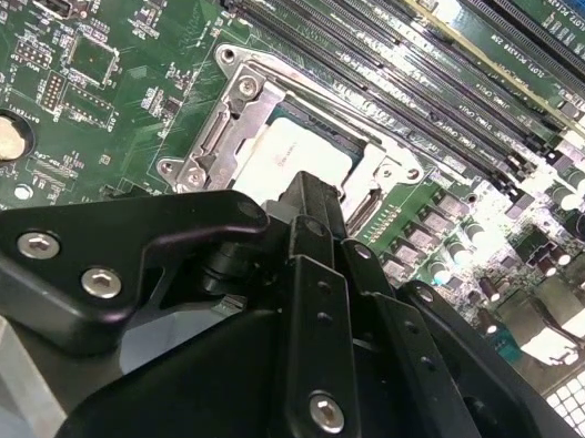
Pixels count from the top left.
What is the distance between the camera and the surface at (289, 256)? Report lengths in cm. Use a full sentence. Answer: From the viewpoint of this photo, the surface at (289, 256) is 10.4 centimeters away.
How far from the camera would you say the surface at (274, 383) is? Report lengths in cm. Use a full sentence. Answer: The camera sees the surface at (274, 383) at a depth of 6.9 centimeters.
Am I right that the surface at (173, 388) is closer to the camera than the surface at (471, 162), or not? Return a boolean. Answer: True
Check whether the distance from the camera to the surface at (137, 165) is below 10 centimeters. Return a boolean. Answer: False
